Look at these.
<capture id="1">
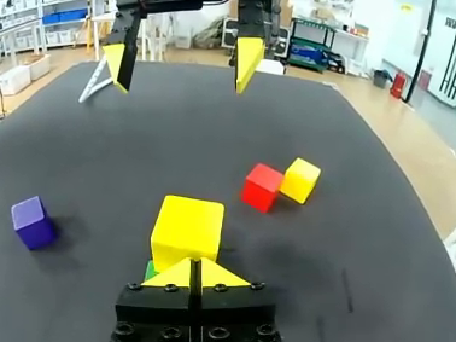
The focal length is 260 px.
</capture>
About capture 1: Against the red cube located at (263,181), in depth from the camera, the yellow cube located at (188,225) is closer.
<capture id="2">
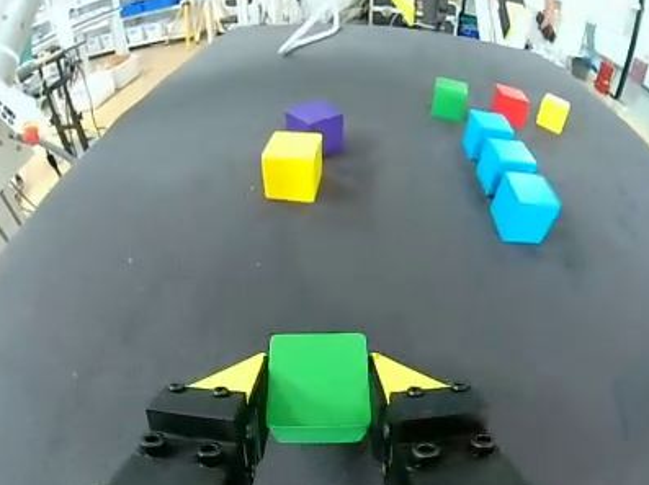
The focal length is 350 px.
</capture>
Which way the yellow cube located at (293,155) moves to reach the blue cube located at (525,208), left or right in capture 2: right.
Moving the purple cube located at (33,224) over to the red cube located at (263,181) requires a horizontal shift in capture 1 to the right.
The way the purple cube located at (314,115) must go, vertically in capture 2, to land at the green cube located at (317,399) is down.
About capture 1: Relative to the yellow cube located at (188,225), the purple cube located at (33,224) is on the left in the image.
